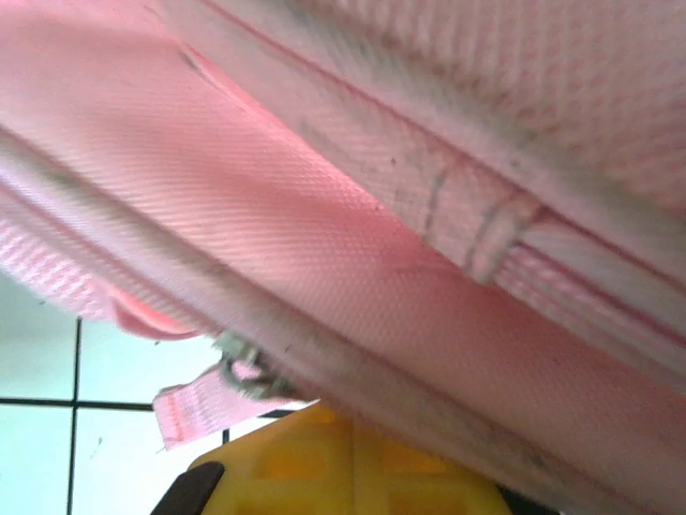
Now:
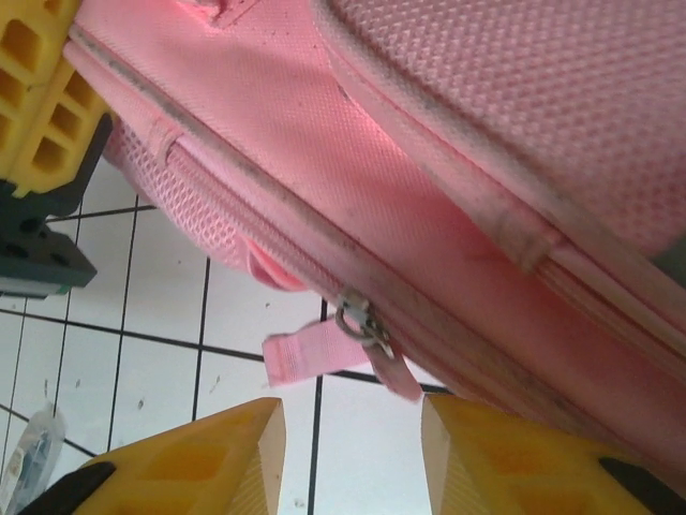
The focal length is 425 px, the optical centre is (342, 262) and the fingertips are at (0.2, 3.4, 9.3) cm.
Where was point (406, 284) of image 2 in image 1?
[302, 319]
